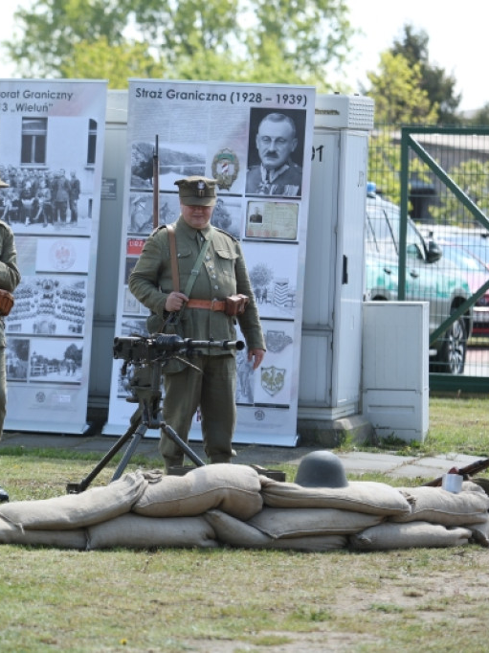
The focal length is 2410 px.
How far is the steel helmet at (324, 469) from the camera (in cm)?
1248.9
